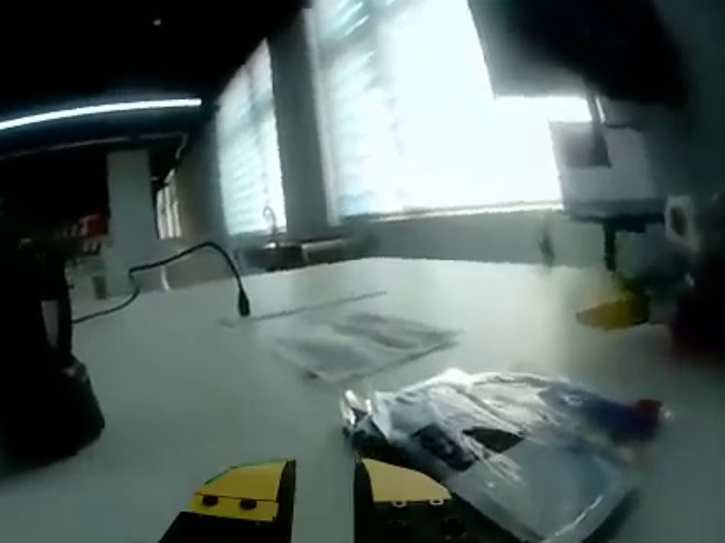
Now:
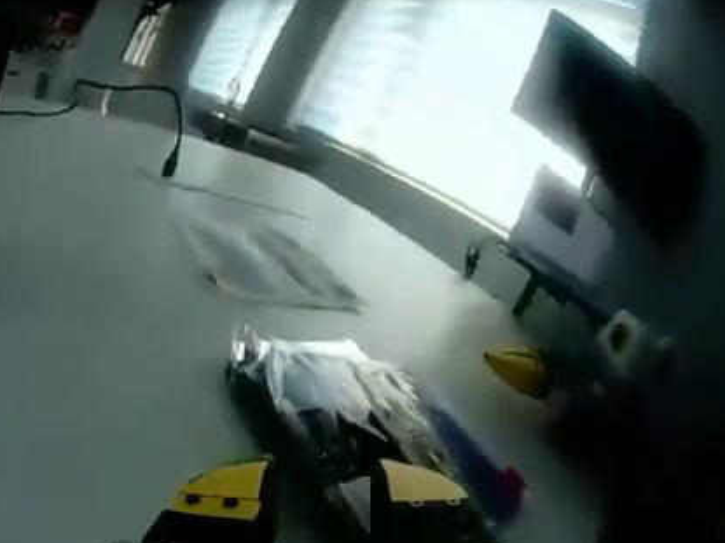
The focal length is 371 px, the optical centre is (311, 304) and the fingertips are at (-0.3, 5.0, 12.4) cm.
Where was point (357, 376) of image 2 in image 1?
[460, 391]
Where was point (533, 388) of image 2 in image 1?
[632, 316]
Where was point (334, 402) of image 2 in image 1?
[439, 416]
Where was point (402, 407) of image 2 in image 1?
[513, 397]
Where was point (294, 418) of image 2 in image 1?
[407, 441]
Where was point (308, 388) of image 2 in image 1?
[414, 415]
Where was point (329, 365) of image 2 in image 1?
[429, 393]
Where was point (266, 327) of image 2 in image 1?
[371, 389]
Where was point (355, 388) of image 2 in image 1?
[459, 400]
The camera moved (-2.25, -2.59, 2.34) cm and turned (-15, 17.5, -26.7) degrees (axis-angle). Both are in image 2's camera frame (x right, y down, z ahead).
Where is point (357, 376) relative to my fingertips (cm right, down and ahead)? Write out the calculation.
Same point in image 1: (460, 391)
Lens distortion: too large to triangulate
Depth ≈ 19.9 cm
Right of the camera = (x - centre x) · depth / focal length = (357 - 311) · 19.9 / 371 = 2.5 cm
Down from the camera = (y - centre y) · depth / focal length = (376 - 304) · 19.9 / 371 = 3.9 cm
Offset = (right, down, depth) - fingertips = (2.5, 3.9, 19.9) - (-0.3, 5.0, 12.4) = (2.8, -1.1, 7.5) cm
Is that point where the fingertips would close? no
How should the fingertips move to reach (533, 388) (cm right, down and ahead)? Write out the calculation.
Same point in image 1: (632, 316)
Lens distortion: too large to triangulate
Depth ≈ 29.3 cm
Right of the camera ≈ 20.7 cm
Down from the camera ≈ 7.8 cm
Offset = (right, down, depth) - fingertips = (20.7, 7.8, 29.3) - (-0.3, 5.0, 12.4) = (21.0, 2.8, 16.9) cm
Is that point where the fingertips would close? no
